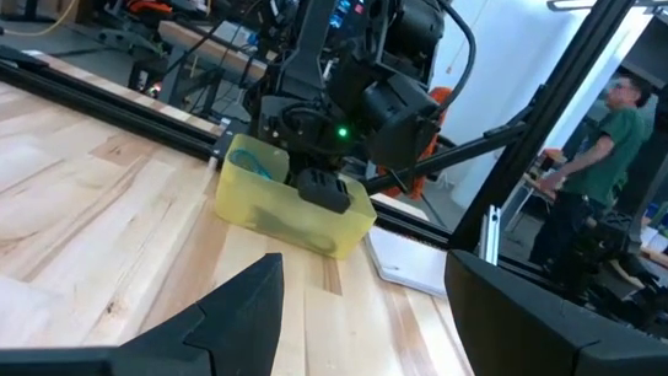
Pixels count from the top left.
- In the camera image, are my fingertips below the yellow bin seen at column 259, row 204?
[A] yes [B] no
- A
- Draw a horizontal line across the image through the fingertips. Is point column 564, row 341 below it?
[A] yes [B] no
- A
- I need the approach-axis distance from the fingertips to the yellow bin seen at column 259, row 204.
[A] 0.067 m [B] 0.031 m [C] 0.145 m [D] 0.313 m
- D
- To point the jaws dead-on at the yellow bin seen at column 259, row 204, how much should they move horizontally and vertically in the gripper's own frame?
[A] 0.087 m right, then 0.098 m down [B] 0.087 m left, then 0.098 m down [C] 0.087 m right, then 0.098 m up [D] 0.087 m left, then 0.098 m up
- B
